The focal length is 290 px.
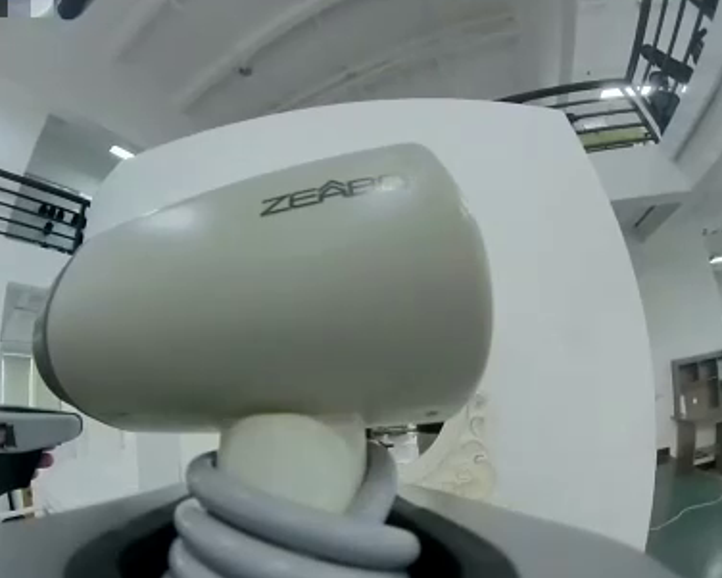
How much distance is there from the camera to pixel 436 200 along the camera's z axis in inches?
2.87

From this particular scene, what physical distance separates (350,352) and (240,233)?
0.041 meters

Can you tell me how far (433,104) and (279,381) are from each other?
128.3cm

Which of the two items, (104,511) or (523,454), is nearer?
(104,511)

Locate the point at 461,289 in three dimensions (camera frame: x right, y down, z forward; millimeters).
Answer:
(24, 0, 69)

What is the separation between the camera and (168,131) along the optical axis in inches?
148.17

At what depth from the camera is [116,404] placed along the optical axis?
68 mm

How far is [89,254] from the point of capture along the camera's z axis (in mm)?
76

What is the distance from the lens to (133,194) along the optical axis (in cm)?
193.2

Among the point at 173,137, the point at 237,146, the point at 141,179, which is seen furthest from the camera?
the point at 173,137

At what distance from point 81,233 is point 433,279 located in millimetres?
4133

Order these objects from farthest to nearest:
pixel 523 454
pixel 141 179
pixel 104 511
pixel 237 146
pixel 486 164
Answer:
pixel 141 179 → pixel 237 146 → pixel 486 164 → pixel 523 454 → pixel 104 511

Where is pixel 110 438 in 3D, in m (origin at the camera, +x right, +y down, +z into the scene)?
(-1.359, 0.802, 1.067)

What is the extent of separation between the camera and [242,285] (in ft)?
0.216

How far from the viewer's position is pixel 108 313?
6.5 cm

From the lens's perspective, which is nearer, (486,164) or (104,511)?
(104,511)

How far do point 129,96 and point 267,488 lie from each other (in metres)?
5.308

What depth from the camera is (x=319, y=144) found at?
121.8 cm

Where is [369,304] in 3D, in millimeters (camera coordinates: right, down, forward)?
(2, 3, 66)

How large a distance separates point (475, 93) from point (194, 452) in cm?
582.3

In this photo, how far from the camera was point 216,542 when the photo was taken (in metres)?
0.045

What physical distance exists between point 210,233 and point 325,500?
0.254ft

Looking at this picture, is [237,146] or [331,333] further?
[237,146]
